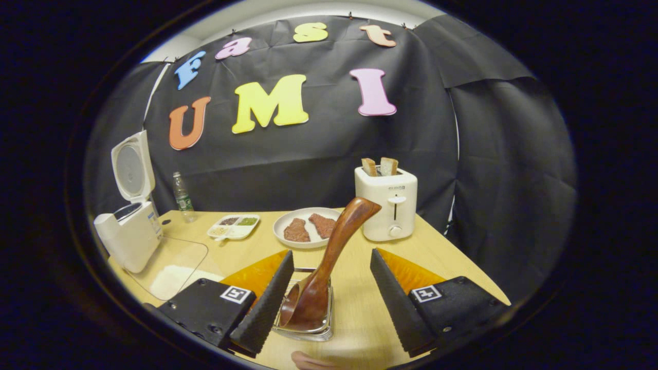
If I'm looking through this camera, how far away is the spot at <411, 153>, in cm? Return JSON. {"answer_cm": 64.4}
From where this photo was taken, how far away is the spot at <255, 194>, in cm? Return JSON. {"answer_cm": 66.1}
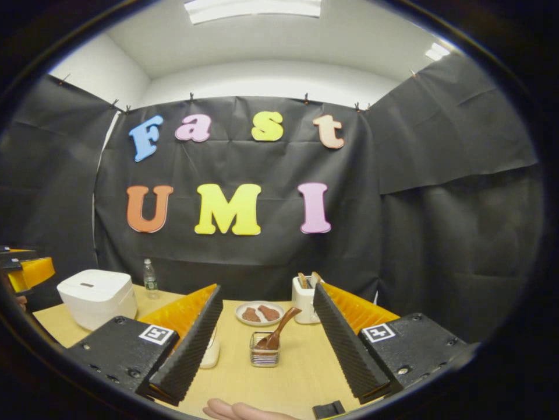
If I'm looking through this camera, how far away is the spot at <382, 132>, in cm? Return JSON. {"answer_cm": 97.0}
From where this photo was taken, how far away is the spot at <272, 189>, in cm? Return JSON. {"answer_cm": 100.4}
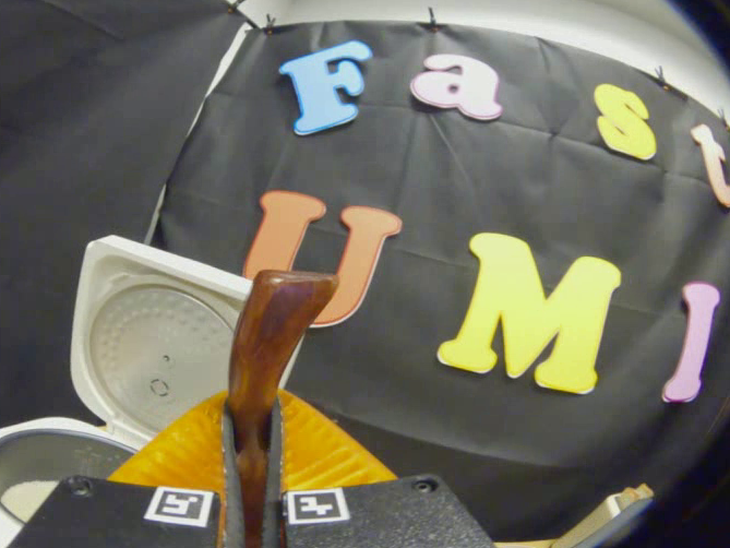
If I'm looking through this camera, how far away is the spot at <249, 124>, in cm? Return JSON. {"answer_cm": 75.8}
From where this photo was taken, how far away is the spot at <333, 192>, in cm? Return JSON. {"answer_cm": 70.7}
